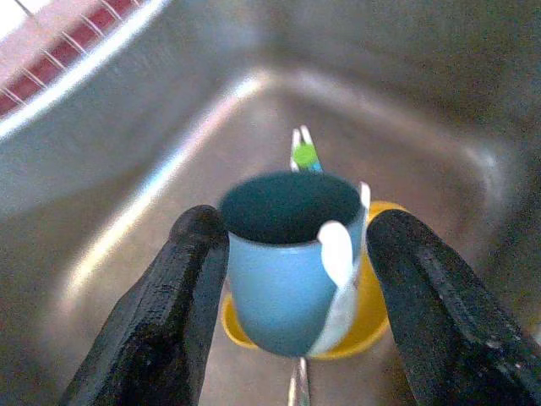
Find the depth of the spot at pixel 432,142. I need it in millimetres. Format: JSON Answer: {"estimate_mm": 297}
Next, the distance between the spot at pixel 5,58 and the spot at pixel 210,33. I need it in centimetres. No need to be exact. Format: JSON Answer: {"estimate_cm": 16}
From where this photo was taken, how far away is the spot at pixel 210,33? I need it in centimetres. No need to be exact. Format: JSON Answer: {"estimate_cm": 31}
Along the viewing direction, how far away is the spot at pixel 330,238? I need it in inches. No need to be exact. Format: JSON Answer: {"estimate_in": 6}
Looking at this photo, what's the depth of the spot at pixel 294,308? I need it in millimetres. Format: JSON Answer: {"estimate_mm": 168}
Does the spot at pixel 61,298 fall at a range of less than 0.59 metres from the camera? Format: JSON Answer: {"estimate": true}
